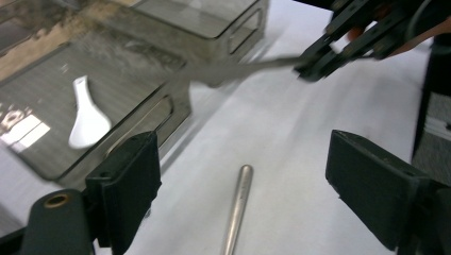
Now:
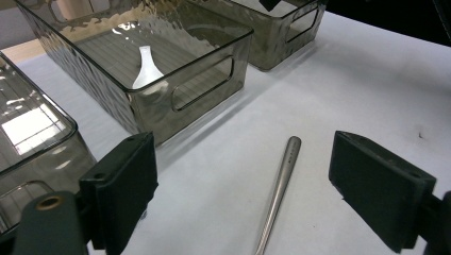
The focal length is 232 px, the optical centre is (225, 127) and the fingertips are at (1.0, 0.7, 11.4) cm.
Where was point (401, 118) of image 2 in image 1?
[351, 121]
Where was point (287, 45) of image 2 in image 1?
[232, 55]
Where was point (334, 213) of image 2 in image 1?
[286, 245]
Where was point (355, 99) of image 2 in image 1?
[307, 106]
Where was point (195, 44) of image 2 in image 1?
[134, 68]
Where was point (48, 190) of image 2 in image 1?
out of view
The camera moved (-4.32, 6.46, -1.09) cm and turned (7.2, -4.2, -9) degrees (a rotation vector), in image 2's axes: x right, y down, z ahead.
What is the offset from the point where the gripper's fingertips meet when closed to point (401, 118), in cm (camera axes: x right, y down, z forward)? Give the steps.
In image 1: (351, 121)
Lens distortion: small
Corrected for the turn = (351, 121) rotated by (-7.2, 4.2, 9) degrees = (372, 173)
Parallax in y = 173 - 118 = 55 px
Pixels from centre = 173 - 127 = 46 px
Depth = (focal length * move down - pixels from centre * move ahead) / parallax = (232 * 6.46 - 46 * (-1.09)) / 55 = (1498.72 - (-50.14)) / 55 = 1548.86 / 55 = 28.2 cm
Right of the camera: about 21.7 cm
Down from the camera: about -1.1 cm
From the fingertips = (right, down, depth) - fingertips = (21.7, -1.1, 28.2) - (1.0, 0.7, 11.4) = (20.7, -1.8, 16.8) cm
If I closed now, would that point be between the fingertips? no
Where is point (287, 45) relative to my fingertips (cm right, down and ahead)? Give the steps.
In image 1: (232, 55)
Lens distortion: small
Corrected for the turn = (232, 55) rotated by (-7.2, 4.2, 9) degrees = (257, 89)
Parallax in y = 89 - 45 = 44 px
Pixels from centre = 89 - 127 = -38 px
Depth = (focal length * move down - pixels from centre * move ahead) / parallax = (232 * 6.46 - (-38) * (-1.09)) / 44 = (1498.72 - 41.42) / 44 = 1457.3 / 44 = 33.1 cm
Right of the camera: about 9.0 cm
Down from the camera: about -11.9 cm
From the fingertips = (right, down, depth) - fingertips = (9.0, -11.9, 33.1) - (1.0, 0.7, 11.4) = (8.0, -12.6, 21.7) cm
If I closed now, would that point be between the fingertips? no
